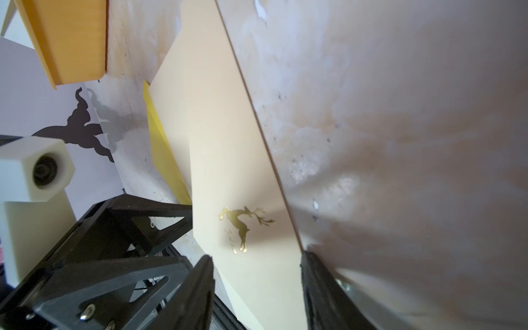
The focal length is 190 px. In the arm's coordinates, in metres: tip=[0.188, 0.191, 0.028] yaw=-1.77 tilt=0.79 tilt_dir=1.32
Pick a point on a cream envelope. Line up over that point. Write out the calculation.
Cream envelope: at (242, 227)
Going straight down, the gripper lands at: (281, 242)
Gap right in the image ≈ -0.033 m
Gap up in the image ≈ -0.010 m (measured parallel to the ground, though from here the point appears above the landing spot)
Image right, in the arm's axes = (cos(yaw), sin(yaw)) = (cos(-1.77), sin(-1.77)) = (-0.198, -0.980)
Image up, in the arm's axes = (-sin(yaw), cos(yaw)) = (0.980, -0.198)
Move = gap right × image right + gap up × image up = -0.033 × (-0.198, -0.980) + (-0.010) × (0.980, -0.198) = (-0.003, 0.034) m
Target = tip + move = (0.188, 0.191) + (-0.003, 0.034) = (0.185, 0.225) m
Length of the move = √((-0.003)² + 0.034²) = 0.034 m
Already lined up (within 0.02 m)? 0.034 ≥ 0.02, so no
